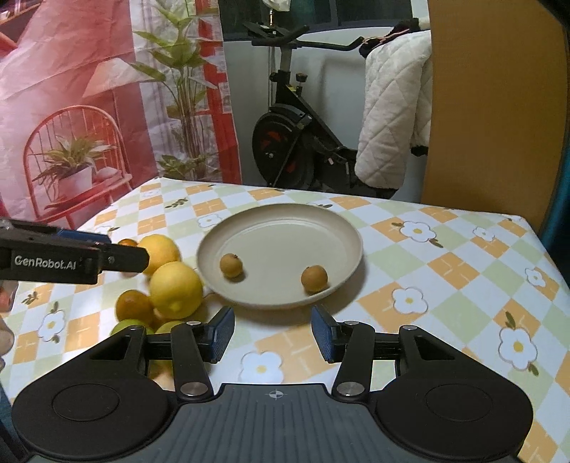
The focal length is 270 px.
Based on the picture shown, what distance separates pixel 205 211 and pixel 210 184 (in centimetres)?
13.5

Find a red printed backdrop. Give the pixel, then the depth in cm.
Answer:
(71, 88), 59.1 cm

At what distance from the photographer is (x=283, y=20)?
1.225 meters

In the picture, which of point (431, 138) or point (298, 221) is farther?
point (431, 138)

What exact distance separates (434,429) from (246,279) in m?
0.268

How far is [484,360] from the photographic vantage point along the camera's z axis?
171mm

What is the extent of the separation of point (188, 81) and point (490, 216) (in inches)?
43.11

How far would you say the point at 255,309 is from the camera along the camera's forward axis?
10.51 inches

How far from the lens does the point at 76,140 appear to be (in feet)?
2.283

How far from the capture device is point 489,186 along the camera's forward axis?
1.343 feet

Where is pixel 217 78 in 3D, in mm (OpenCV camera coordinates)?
(-240, -723, 947)

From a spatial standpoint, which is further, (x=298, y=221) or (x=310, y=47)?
(x=310, y=47)

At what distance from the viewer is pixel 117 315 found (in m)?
0.233

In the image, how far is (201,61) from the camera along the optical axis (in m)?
0.865

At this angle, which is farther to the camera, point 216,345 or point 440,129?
point 440,129

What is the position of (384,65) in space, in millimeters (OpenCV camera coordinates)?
(318, -528, 581)

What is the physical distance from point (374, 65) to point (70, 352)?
965 mm

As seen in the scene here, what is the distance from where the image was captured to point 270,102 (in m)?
1.465
